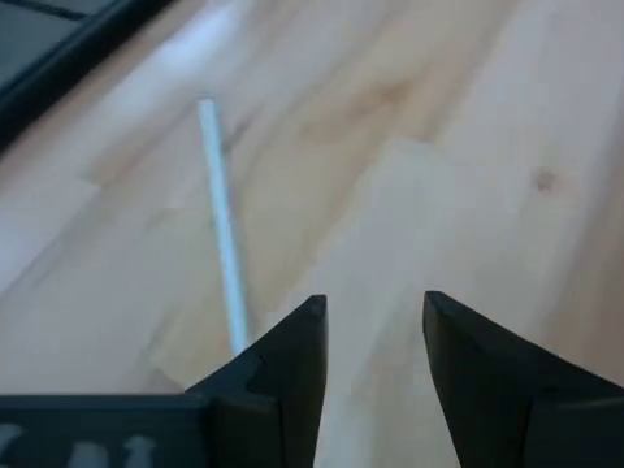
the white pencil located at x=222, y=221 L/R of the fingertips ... left
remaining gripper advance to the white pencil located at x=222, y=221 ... 10.0 cm
